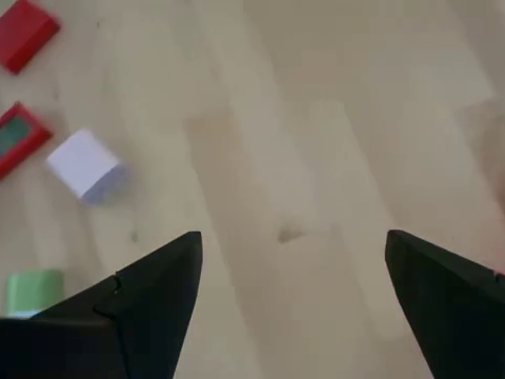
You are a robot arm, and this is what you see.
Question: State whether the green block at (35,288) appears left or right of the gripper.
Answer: Left, that's it.

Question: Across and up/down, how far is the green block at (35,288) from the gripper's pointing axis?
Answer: Shift 17.5 cm to the left and 9.6 cm down.

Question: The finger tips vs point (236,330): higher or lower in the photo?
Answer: In the photo, the finger tips appear higher than point (236,330).

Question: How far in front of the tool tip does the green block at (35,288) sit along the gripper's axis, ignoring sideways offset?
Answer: 10.4 cm.

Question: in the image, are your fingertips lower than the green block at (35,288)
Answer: No.

